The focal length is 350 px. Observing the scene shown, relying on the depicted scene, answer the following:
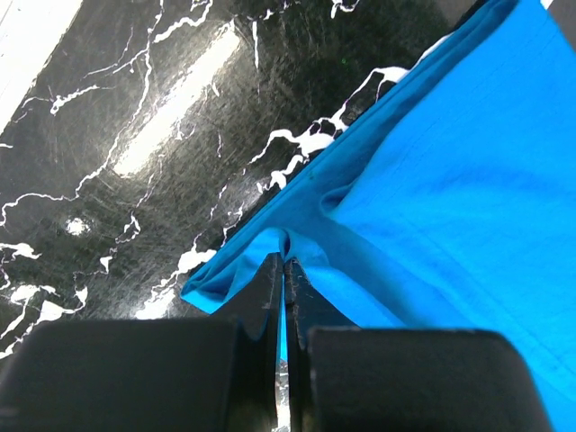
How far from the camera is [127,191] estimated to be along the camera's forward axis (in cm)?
18.1

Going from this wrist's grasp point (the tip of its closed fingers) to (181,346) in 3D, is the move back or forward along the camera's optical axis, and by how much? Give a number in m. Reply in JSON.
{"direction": "back", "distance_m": 0.109}

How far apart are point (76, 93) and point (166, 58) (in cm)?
4.7

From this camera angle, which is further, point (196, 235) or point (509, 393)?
point (196, 235)

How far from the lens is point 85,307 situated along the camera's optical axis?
0.223 metres

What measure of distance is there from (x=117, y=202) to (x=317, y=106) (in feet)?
0.378

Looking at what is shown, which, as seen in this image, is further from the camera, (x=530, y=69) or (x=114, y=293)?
(x=114, y=293)

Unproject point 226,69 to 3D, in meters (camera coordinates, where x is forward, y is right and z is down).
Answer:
(0.151, -0.027, -0.065)

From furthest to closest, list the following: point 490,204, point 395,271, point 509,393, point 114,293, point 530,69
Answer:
point 114,293, point 395,271, point 490,204, point 530,69, point 509,393

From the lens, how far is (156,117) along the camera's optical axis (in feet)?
0.532

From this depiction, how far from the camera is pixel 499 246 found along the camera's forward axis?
182mm

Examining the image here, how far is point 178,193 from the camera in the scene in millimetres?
181

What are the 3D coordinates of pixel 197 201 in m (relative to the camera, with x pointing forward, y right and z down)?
(0.183, -0.048, -0.009)

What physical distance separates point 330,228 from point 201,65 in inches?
3.82

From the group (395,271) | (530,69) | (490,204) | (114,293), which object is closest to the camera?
(530,69)

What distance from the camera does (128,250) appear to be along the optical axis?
0.200 m

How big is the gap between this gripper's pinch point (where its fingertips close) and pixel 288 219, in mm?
35

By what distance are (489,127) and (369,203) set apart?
2.35 inches

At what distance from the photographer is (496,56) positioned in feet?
0.441

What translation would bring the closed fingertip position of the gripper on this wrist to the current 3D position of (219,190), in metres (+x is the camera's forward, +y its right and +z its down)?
(0.031, -0.034, -0.034)

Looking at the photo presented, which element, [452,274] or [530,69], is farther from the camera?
[452,274]

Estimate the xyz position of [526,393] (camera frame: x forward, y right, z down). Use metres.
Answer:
(0.030, 0.020, 0.015)

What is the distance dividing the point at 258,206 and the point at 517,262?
142 mm

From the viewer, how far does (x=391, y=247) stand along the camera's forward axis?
0.181 meters

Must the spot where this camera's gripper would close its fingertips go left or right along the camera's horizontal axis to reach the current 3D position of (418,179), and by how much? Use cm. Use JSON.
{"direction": "right", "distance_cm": 6.0}

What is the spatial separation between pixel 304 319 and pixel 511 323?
0.186m

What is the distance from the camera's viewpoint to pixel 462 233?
7.05 inches
